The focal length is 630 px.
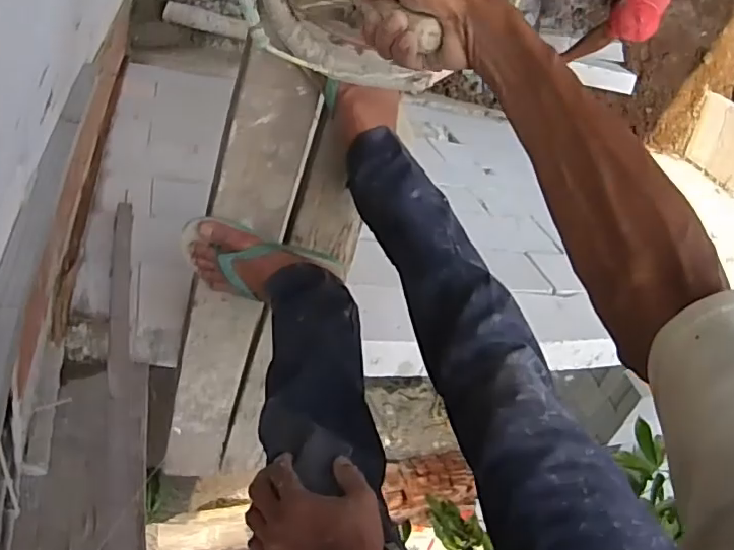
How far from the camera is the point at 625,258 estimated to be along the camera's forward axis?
34.0 cm

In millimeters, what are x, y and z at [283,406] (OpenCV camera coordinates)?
(-93, 154, 711)

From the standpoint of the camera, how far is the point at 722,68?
2958 mm

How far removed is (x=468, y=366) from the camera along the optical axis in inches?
24.78

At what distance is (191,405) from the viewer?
3.662 feet

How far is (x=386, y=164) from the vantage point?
769mm

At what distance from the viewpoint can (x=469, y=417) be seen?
2.047 feet

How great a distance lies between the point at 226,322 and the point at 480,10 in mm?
721

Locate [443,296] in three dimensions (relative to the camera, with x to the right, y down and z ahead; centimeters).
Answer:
(8.3, 2.4, 68.5)

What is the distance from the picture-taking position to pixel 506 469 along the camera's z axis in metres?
0.563

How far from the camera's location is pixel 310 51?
597 millimetres

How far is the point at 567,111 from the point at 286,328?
1.783 feet

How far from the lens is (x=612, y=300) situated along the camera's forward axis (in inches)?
13.73

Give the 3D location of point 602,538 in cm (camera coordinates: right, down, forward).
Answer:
(21.6, 24.8, 51.1)
